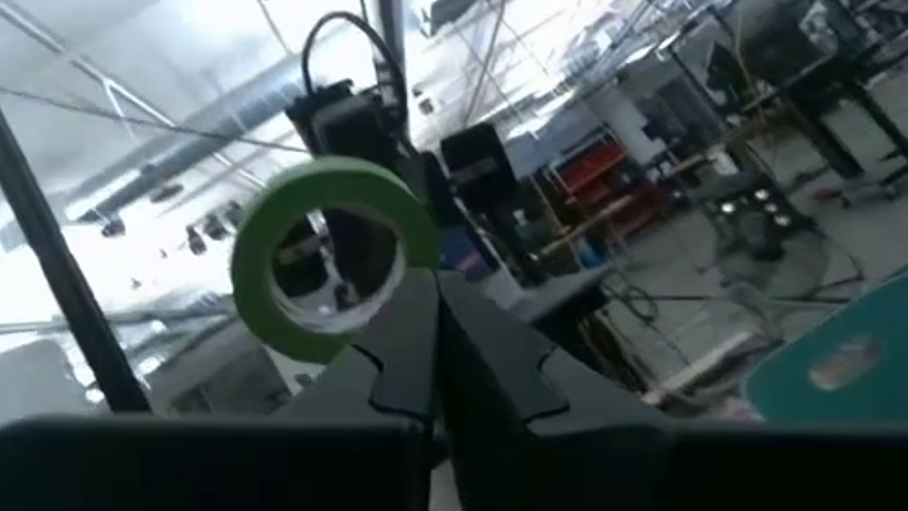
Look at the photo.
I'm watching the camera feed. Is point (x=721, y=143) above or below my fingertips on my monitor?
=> Above.
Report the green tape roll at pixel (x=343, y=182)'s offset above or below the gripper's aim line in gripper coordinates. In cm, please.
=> 5.3 cm down.
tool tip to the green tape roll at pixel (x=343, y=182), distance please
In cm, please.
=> Approximately 21.4 cm.
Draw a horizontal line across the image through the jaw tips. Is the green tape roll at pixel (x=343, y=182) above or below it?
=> Above.
